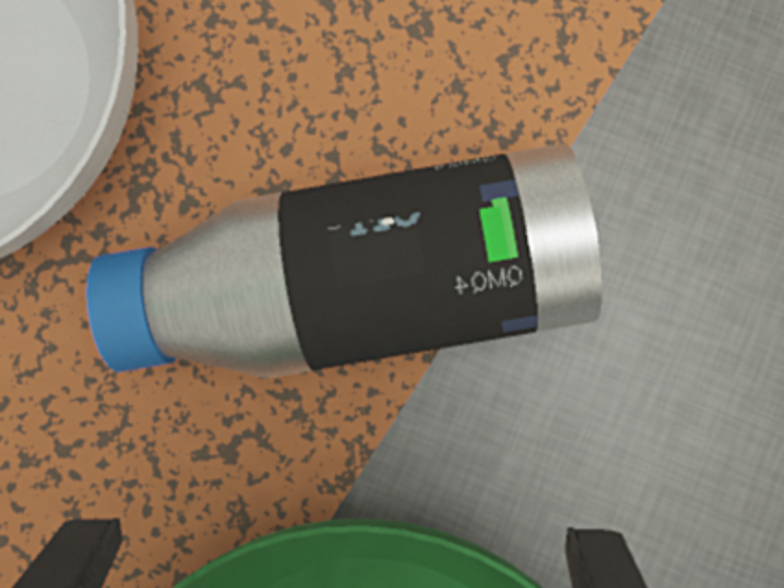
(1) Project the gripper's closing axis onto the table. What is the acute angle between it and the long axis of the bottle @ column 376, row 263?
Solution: 11°
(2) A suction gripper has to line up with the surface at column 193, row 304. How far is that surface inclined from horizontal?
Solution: 23°
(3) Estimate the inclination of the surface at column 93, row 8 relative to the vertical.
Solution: 48°
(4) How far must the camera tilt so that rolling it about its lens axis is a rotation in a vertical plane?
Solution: 87°
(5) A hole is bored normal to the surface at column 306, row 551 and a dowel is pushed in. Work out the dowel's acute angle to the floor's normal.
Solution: 52°
